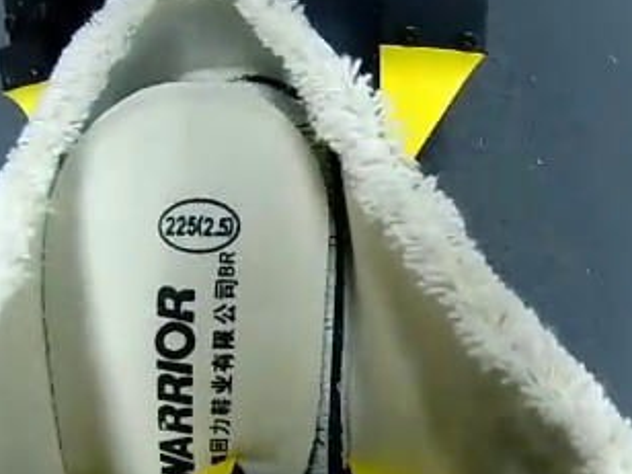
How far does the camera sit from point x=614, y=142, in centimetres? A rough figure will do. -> 12 cm
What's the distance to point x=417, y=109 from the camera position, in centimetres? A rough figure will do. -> 8 cm
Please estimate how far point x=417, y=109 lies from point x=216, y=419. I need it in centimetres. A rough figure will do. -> 8 cm
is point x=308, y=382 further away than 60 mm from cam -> Yes
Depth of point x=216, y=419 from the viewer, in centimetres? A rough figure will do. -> 9 cm
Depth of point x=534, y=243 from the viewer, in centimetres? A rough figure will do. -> 11 cm
